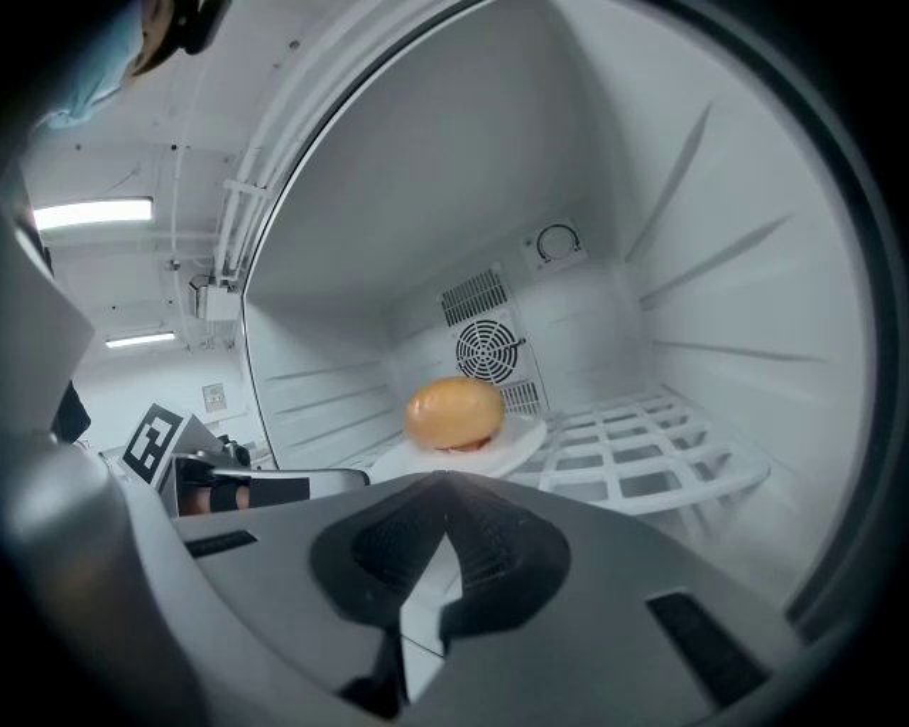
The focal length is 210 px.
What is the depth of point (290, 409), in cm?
21.8
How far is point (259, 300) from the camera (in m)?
0.21
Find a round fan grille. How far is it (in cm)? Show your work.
Pixel: (487, 347)
Edges: (457, 341), (516, 358)
Size in the image = √((516 - 457)² + (358 - 341)²) = 61 px
Actual size ≈ 8.1 cm
Distance from the camera = focal length · actual size / size in the image = 210 · 8.1 / 61 = 27.9 cm
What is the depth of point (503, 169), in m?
0.14
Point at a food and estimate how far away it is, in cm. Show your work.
Pixel: (456, 412)
Edges: (454, 378), (454, 449)
Size in the image = 449 - 378 = 71 px
Actual size ≈ 6.0 cm
Distance from the camera = focal length · actual size / size in the image = 210 · 6.0 / 71 = 17.7 cm
